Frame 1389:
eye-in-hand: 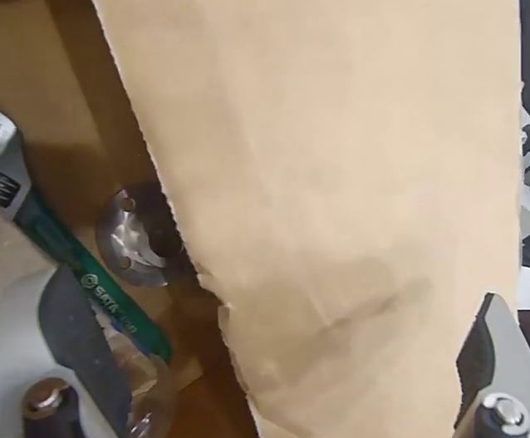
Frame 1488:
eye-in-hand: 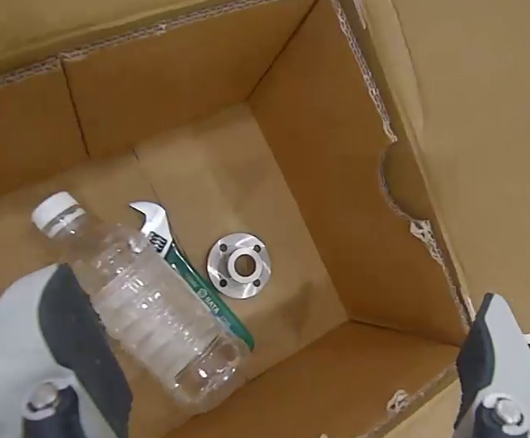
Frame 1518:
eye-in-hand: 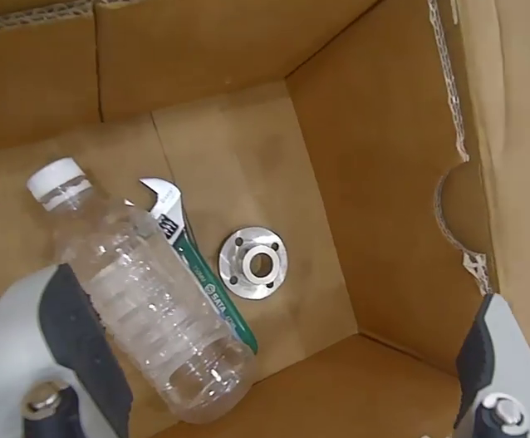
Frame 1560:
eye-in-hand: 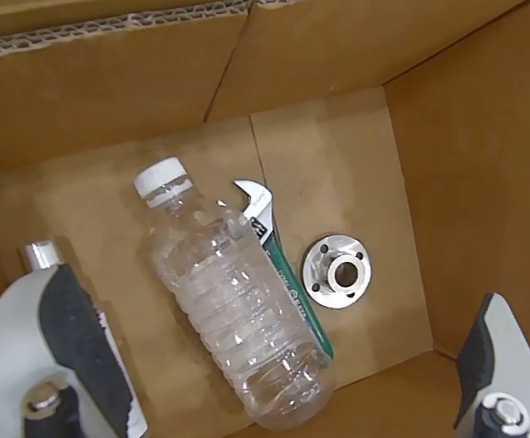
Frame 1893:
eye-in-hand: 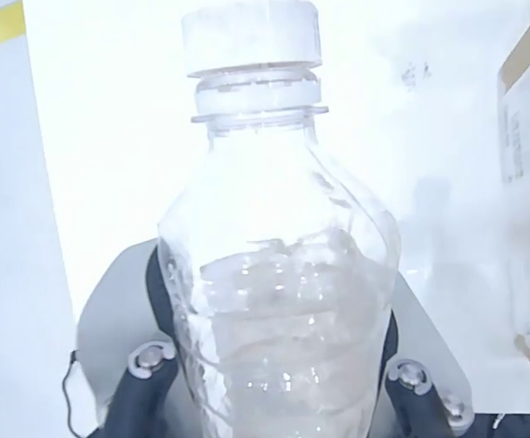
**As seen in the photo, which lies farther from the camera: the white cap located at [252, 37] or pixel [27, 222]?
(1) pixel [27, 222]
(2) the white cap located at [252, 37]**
(1)

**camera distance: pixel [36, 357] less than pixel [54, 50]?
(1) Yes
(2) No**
(2)

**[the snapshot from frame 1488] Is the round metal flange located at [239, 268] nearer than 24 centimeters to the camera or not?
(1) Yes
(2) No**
(2)

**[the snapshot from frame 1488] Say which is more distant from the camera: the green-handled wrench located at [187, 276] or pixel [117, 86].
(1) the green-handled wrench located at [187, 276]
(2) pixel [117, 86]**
(1)

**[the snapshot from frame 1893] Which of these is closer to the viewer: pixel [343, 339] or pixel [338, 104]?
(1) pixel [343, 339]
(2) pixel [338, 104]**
(1)

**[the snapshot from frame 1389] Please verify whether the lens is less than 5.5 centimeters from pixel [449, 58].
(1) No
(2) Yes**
(1)

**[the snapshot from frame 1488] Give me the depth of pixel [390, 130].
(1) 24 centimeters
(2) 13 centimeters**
(1)

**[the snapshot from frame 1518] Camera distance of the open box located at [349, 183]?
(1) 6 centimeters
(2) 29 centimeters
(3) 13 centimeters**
(2)

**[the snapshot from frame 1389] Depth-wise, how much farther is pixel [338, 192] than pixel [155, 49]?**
2 centimeters

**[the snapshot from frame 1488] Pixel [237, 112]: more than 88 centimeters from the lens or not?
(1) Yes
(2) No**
(2)

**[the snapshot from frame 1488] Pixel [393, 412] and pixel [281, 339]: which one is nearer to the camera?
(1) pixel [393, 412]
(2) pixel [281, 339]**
(1)

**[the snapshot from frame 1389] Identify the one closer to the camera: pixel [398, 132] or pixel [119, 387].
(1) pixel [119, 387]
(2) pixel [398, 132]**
(1)

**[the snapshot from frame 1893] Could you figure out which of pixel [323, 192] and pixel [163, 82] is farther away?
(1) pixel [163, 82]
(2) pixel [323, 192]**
(1)

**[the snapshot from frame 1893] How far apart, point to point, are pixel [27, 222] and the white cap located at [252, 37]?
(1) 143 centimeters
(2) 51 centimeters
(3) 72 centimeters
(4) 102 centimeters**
(1)

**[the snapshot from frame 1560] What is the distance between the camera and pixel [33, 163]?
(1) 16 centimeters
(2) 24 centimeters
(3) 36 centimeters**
(2)

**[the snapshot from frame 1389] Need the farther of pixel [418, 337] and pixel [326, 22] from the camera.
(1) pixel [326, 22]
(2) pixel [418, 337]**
(2)

